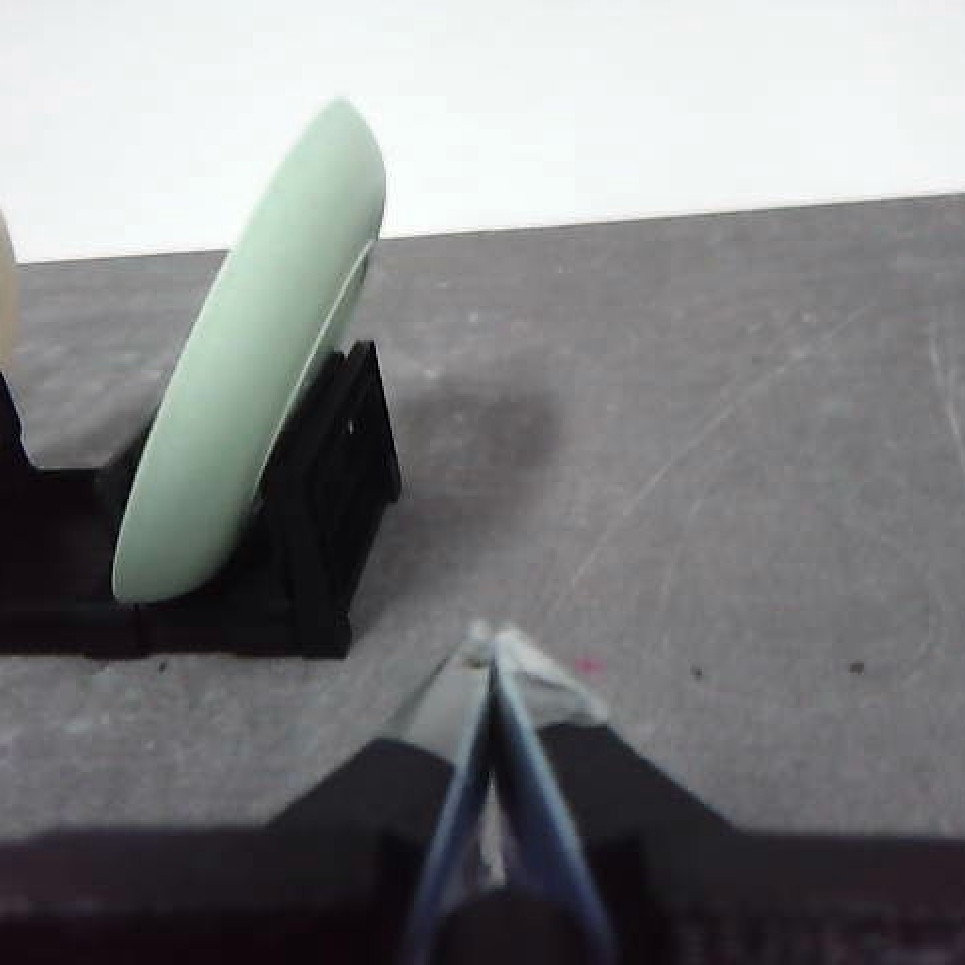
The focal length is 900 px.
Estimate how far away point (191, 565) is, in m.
0.290
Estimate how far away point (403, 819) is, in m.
0.080
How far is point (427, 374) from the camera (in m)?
0.536
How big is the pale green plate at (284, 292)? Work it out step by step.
Actual size ≈ 17.4 cm
Edges: (131, 601), (366, 127)
Size in the image = √((366 - 131)² + (601 - 127)²) = 529 px
